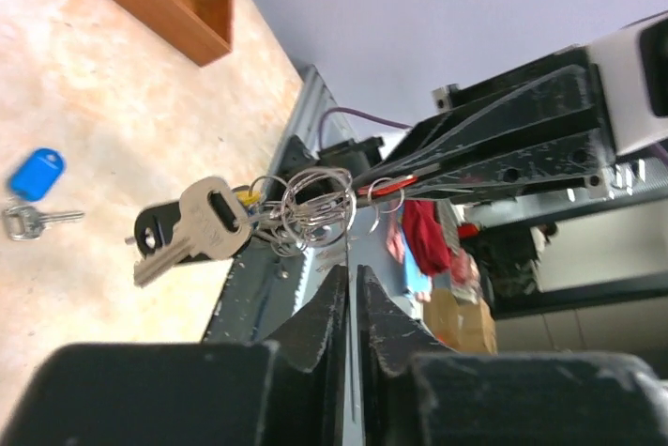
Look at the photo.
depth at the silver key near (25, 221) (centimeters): 28
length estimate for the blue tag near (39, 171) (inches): 2
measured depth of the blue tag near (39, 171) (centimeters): 29
